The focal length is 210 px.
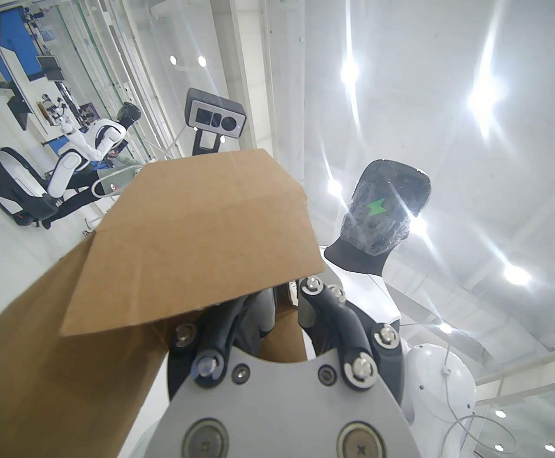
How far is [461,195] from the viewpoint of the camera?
11.653 feet

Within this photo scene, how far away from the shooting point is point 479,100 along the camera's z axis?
270.2 centimetres

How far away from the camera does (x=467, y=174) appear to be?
130.68 inches

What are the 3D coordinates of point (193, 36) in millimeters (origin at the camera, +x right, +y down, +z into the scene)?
(-2008, -4284, 4316)

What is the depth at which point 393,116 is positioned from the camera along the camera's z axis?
3.713 meters

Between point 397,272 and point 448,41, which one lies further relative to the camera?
point 397,272

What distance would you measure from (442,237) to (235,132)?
16.946 feet

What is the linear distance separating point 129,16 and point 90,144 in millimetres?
4814

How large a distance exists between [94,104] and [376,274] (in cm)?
762.3

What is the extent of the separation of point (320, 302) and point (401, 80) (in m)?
4.549

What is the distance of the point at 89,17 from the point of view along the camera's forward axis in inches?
155.54

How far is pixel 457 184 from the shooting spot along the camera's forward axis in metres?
3.512

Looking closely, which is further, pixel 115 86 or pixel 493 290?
pixel 115 86

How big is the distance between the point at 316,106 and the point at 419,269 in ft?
14.824

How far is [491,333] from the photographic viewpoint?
13.437 ft

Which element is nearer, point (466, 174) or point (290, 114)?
point (466, 174)

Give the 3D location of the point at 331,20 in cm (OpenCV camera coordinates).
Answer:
(84.9, -367.3, 340.7)

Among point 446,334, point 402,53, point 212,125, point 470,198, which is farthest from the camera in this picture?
point 446,334

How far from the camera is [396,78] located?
3.337 meters

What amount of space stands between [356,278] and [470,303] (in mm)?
5792

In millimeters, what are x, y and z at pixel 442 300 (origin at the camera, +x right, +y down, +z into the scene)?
(3786, 1698, 4759)

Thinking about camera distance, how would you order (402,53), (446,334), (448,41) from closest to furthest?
(448,41)
(402,53)
(446,334)

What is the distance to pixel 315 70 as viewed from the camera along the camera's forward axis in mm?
4135
